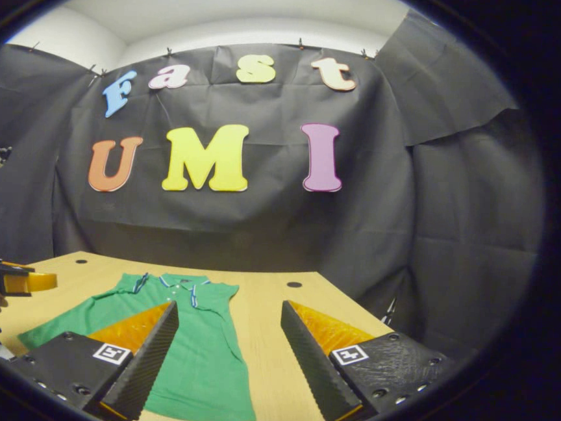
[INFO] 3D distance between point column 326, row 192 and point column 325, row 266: 34.6 cm
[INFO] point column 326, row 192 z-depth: 80.9 cm
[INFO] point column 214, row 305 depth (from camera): 47.9 cm
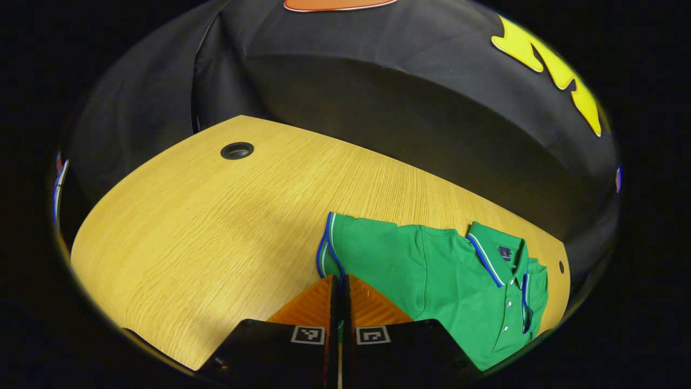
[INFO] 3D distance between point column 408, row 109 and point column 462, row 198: 21.7 cm
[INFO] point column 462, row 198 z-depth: 28.7 cm
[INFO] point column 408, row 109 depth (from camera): 24.0 cm
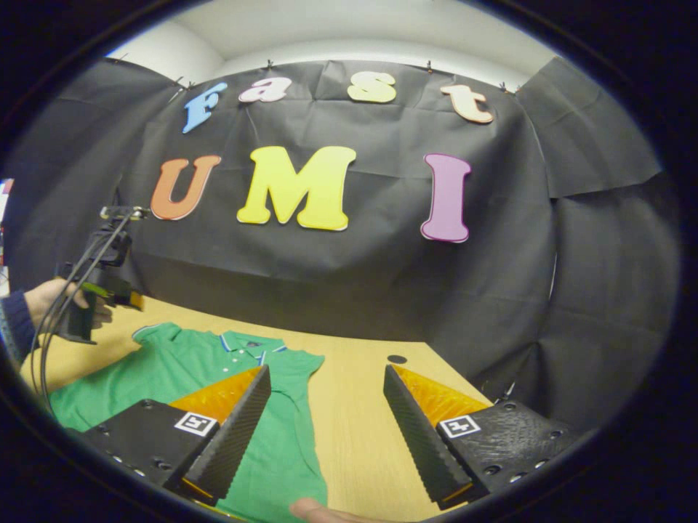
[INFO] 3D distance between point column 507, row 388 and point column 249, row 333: 93.5 cm
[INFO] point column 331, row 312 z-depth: 69.3 cm
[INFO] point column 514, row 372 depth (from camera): 57.9 cm
